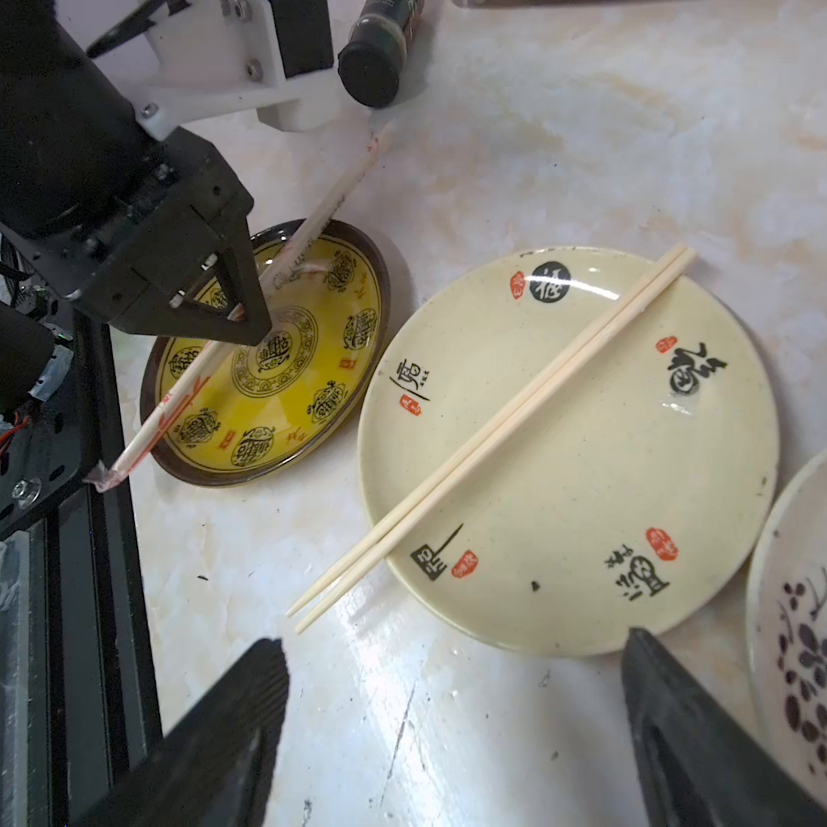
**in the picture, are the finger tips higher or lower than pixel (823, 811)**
higher

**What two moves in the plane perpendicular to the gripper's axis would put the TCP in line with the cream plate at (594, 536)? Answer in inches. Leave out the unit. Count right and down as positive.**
(+2.0, +1.1)

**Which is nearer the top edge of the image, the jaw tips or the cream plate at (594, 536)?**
the cream plate at (594, 536)

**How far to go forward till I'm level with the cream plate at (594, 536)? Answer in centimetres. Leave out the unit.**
6.5

